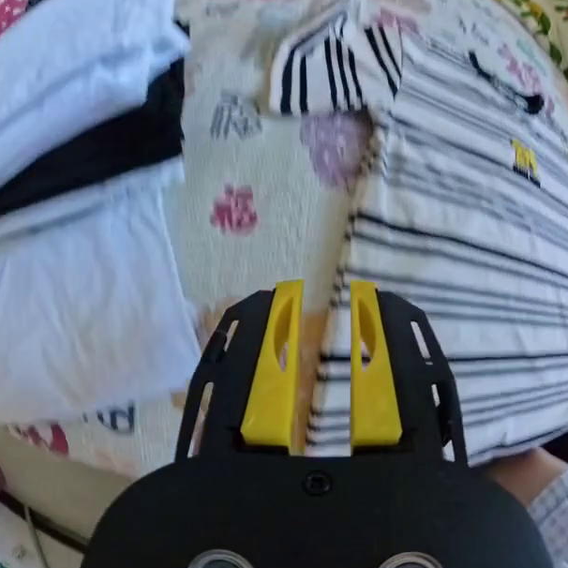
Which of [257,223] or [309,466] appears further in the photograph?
[257,223]

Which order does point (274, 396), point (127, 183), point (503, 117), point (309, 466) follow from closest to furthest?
point (309, 466)
point (274, 396)
point (127, 183)
point (503, 117)

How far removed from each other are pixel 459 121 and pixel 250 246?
0.362 m

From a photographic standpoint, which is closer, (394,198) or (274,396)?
(274,396)

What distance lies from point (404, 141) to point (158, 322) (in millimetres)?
343

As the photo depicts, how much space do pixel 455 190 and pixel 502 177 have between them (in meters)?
0.119

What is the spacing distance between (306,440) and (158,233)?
0.826 ft

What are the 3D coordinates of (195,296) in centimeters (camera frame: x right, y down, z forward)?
(-8.8, 1.3, 25.6)

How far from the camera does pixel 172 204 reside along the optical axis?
0.258 metres

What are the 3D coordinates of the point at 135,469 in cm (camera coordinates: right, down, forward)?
(-17.2, 20.1, 22.8)

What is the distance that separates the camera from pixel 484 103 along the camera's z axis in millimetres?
306

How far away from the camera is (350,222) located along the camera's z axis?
26.7 centimetres

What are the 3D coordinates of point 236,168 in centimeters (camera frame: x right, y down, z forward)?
(-5.4, -12.3, 26.7)

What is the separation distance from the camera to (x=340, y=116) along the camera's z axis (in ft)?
0.921

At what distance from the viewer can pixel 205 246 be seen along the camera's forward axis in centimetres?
26.0

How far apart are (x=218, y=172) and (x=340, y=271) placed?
16.6 centimetres

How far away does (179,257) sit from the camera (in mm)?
256

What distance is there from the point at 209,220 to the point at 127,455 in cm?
26.9

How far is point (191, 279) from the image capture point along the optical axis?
257mm

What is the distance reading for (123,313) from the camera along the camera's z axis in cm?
22.4

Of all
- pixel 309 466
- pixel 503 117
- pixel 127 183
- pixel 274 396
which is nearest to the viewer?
pixel 309 466

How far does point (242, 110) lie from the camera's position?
10.70 inches

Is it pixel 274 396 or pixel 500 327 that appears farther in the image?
pixel 500 327
